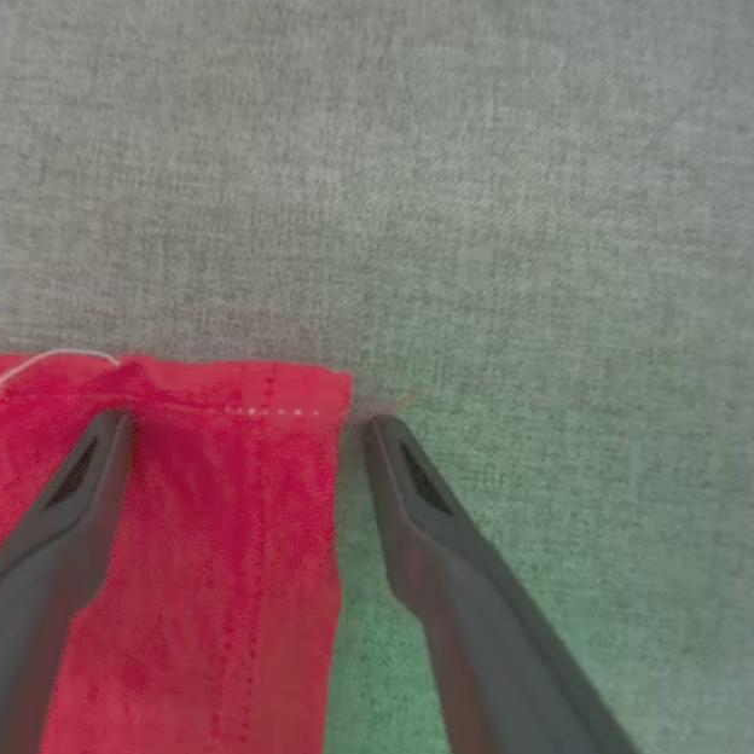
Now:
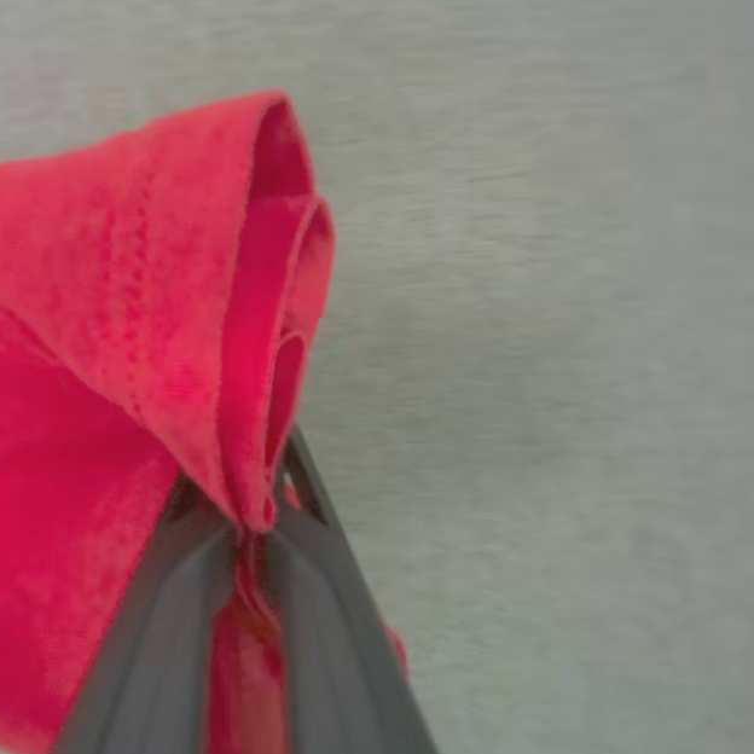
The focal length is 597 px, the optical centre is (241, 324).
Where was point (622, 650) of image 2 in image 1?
out of view
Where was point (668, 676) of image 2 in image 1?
out of view
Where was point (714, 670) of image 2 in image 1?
out of view
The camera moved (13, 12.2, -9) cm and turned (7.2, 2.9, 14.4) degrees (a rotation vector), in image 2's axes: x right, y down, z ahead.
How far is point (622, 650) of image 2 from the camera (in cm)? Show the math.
Match in image 1: out of view, so can't triangulate
Estimated depth ~ 18.6 cm
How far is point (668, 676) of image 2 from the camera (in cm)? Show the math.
Match in image 1: out of view, so can't triangulate
Estimated depth ~ 18.7 cm
